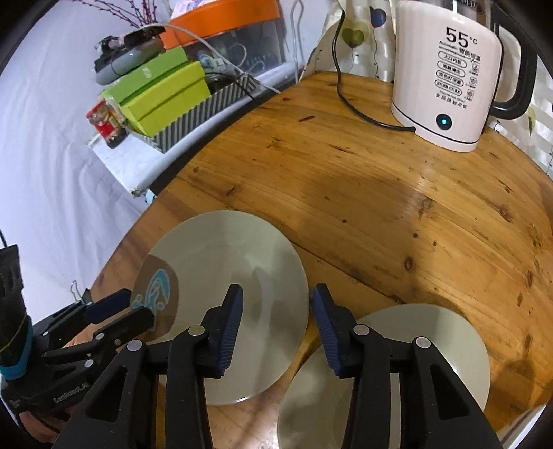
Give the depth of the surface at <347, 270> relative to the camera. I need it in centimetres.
14.8 centimetres

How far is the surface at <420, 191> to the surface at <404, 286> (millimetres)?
97 millimetres

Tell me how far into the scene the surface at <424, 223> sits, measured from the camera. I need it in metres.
0.150 metres

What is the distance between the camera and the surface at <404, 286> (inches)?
5.2 inches

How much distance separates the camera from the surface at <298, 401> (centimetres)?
9.7 centimetres

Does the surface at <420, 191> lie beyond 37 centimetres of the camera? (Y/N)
N

